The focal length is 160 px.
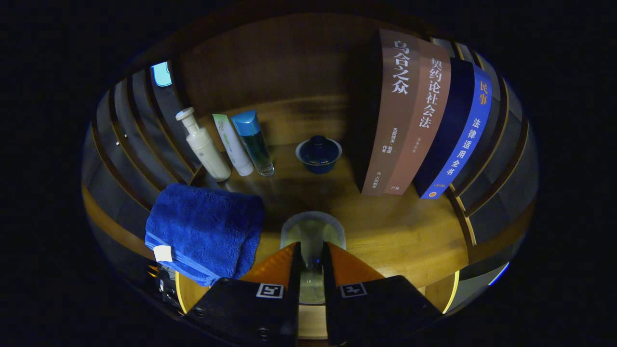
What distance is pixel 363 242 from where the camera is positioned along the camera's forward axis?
187 millimetres

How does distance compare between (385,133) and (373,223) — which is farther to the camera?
(373,223)

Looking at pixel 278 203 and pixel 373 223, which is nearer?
pixel 373 223

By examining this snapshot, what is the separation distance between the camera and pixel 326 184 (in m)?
0.262

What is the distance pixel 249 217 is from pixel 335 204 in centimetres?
12.5

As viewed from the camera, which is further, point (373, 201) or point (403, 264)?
point (373, 201)

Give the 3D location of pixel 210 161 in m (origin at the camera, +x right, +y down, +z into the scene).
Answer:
(-0.184, -0.038, 0.243)

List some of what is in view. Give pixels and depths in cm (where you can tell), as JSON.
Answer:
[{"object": "blue-capped clear bottle", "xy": [255, 144]}, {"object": "clear glass cup", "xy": [312, 231]}, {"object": "small dark blue lidded bowl", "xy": [318, 153], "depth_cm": 24.0}, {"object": "wooden countertop", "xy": [400, 231], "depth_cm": 18.9}, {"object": "white tube", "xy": [234, 144], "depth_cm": 23.1}, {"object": "folded blue towel", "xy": [205, 231], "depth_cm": 15.1}]

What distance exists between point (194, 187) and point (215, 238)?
0.340ft

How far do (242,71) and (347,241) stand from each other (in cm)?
36.1

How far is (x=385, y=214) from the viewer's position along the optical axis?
212 mm

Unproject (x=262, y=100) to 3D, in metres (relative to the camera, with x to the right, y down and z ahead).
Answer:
(-0.093, -0.173, 0.252)

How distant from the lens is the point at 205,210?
16.7cm

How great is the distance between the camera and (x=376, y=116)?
0.457 ft

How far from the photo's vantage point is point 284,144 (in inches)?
13.42

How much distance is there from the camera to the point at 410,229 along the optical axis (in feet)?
0.613

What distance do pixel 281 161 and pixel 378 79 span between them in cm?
24.6

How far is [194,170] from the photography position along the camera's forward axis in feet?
0.930
